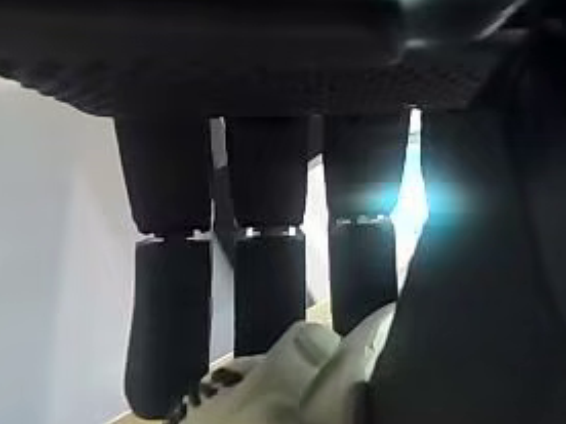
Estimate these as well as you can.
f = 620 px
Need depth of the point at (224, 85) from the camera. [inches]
About 3.1 in from the camera.
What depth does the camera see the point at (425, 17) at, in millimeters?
Estimated at 59 mm.
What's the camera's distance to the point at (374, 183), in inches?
Depth: 5.8 in.
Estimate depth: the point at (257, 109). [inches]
3.4 in or so.
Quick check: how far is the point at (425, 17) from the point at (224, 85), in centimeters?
About 2.9 cm.
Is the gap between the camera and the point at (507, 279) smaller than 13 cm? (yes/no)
yes
